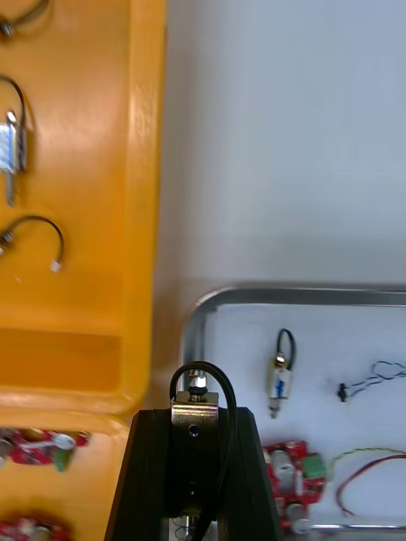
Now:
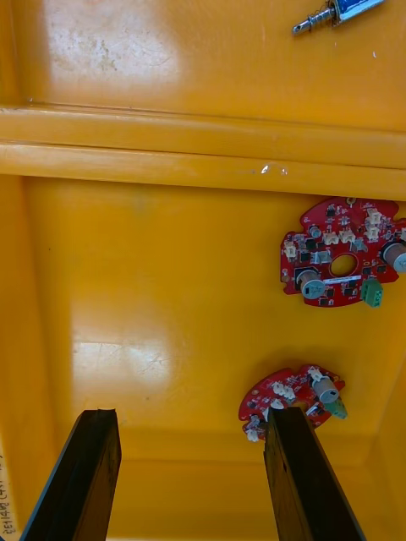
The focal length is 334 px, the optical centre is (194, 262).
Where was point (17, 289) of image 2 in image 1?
out of view
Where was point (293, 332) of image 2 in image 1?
[13, 485]
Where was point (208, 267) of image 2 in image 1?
out of view
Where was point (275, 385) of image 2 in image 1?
out of view
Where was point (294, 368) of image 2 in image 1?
[23, 517]
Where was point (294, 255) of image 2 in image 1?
out of view
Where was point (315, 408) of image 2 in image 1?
out of view
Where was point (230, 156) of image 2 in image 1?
out of view
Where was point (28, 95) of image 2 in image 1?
out of view
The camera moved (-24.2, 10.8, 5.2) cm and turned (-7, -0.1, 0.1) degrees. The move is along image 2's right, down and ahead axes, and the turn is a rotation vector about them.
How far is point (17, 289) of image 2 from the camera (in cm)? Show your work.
Match in image 1: out of view, so can't triangulate
Depth by eye ≈ 22.4 cm
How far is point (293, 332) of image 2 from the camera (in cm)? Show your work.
Match in image 1: (13, 485)
Lens distortion: too large to triangulate
Depth by eye ≈ 26.6 cm
